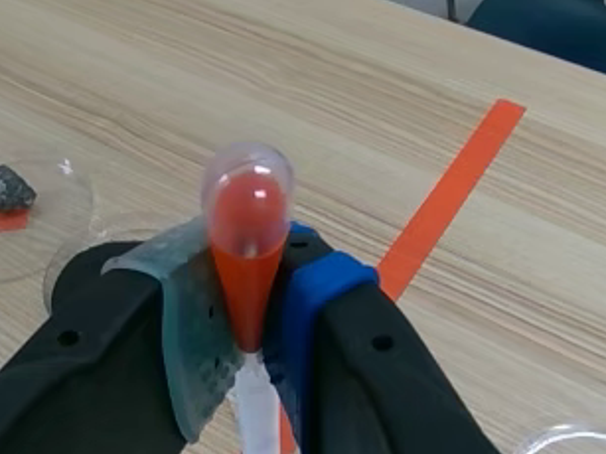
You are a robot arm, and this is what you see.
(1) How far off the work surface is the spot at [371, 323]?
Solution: 25.3 centimetres
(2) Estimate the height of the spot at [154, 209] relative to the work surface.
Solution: 0.0 centimetres
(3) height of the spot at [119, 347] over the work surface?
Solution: 25.3 centimetres
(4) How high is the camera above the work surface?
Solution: 32.9 centimetres
